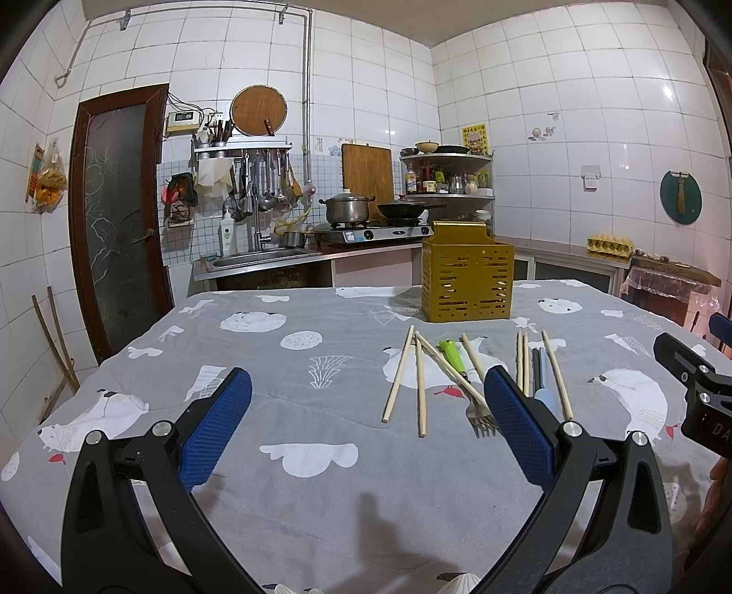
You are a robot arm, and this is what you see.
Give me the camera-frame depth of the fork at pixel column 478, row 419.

226 mm

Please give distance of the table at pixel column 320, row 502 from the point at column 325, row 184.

1869 mm

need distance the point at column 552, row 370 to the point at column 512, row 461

166 mm

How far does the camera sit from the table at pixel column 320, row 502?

151 mm

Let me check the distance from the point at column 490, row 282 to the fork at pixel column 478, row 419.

277 mm

